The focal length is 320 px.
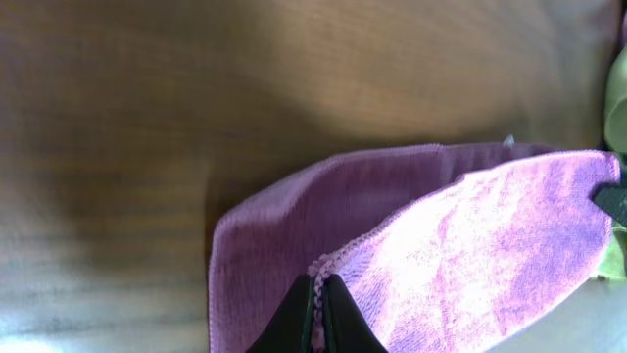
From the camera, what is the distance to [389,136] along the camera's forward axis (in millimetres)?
201

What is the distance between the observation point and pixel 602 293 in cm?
42.3

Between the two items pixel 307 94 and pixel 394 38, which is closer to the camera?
pixel 307 94

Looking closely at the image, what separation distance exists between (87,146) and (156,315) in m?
0.073

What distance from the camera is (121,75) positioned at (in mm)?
123

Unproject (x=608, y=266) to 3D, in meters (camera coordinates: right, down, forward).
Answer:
(0.355, 0.108, 0.381)

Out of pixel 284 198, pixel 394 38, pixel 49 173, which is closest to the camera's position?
pixel 49 173

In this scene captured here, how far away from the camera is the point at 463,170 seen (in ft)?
0.768

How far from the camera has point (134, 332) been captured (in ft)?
0.421

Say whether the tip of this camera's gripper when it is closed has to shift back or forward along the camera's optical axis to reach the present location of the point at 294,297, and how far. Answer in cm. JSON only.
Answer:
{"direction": "back", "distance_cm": 2.0}

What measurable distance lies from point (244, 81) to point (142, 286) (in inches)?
3.91

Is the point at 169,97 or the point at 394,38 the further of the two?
the point at 394,38

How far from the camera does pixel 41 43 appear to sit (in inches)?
4.33

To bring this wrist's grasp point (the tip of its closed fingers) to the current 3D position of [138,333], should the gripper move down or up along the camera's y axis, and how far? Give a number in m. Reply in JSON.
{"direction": "down", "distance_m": 0.031}

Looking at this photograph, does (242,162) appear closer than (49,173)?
No

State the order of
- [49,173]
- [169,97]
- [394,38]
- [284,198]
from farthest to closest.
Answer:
[394,38]
[284,198]
[169,97]
[49,173]

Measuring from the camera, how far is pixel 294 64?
16.3 cm

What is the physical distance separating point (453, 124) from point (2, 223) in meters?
0.251

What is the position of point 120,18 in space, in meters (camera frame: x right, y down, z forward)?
(-0.076, -0.061, 0.122)

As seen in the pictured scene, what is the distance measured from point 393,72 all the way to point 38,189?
18.6cm

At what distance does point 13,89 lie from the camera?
0.349 feet

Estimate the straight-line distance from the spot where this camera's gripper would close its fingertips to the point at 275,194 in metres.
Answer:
0.066

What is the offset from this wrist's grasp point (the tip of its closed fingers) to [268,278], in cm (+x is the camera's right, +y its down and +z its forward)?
(-2.2, 1.6, 5.9)

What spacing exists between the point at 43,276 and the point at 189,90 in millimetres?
88

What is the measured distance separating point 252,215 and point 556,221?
0.732 ft

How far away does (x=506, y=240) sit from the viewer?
229 mm

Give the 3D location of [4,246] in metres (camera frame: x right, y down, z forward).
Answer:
(-0.105, 0.024, 0.107)
